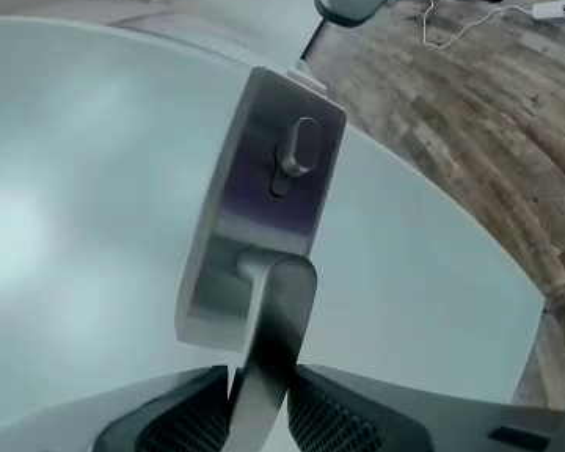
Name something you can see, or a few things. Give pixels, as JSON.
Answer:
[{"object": "lever", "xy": [275, 322]}]

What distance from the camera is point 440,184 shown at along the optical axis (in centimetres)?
111.3

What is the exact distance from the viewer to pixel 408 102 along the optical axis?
1474 mm

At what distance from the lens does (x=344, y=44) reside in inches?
109.33

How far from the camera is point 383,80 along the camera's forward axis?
1799 mm

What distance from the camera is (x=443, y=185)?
1095mm

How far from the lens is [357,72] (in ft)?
7.38

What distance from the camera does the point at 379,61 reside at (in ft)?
6.37

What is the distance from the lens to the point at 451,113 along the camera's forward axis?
3.767 ft
